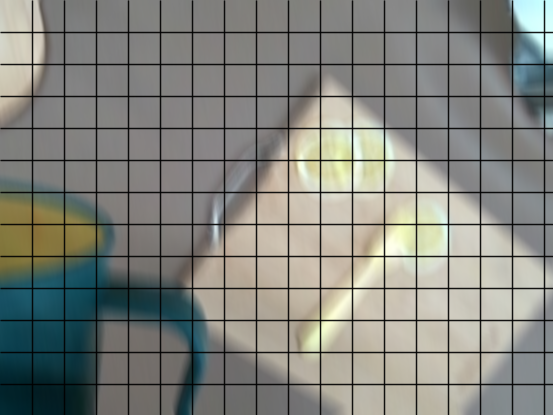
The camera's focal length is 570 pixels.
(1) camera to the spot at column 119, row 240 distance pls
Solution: 48.5 cm
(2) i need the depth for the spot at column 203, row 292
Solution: 49.9 cm
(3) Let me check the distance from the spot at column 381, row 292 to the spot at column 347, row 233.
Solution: 7.0 cm
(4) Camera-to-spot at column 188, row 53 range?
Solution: 48.4 cm
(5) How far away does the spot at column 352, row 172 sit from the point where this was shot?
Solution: 51.9 cm
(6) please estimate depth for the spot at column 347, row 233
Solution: 53.4 cm
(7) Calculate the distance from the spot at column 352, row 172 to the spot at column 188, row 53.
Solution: 17.4 cm
